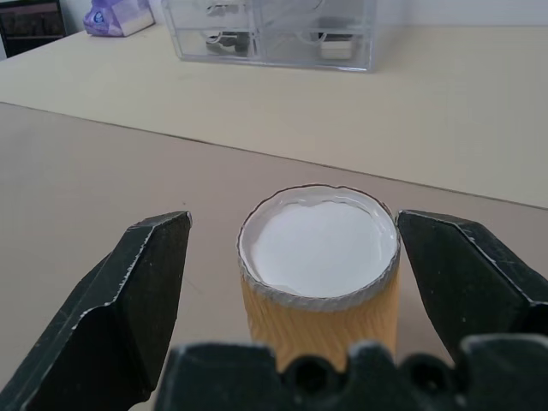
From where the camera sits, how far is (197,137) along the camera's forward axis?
35.8 cm

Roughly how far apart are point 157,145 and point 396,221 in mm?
296

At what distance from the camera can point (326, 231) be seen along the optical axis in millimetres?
104

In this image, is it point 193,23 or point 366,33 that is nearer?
point 366,33

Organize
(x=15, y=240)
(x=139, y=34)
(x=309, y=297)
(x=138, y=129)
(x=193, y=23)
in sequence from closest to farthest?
(x=309, y=297)
(x=15, y=240)
(x=138, y=129)
(x=193, y=23)
(x=139, y=34)

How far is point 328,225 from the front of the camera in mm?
106

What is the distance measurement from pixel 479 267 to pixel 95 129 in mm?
427

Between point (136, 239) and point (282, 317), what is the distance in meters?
0.044

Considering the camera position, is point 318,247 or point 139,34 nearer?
point 318,247

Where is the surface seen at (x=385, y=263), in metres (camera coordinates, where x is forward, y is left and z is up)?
(0.090, -0.032, -0.016)

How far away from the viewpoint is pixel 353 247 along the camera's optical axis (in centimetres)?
9.7

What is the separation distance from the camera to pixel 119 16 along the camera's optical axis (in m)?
0.742

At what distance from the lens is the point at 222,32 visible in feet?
1.669

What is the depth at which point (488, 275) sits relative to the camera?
64mm

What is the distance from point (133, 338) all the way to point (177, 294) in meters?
0.029

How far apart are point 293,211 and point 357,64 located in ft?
1.259

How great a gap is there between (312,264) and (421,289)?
0.102ft

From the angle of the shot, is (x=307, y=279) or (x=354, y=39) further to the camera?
(x=354, y=39)

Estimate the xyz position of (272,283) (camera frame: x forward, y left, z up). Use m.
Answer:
(0.092, -0.002, -0.022)

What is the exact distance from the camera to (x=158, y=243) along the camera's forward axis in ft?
0.247

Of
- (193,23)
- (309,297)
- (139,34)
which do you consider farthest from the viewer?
(139,34)

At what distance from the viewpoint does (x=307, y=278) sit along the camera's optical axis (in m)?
0.091

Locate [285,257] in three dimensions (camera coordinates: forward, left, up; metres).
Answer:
(0.099, -0.006, -0.015)
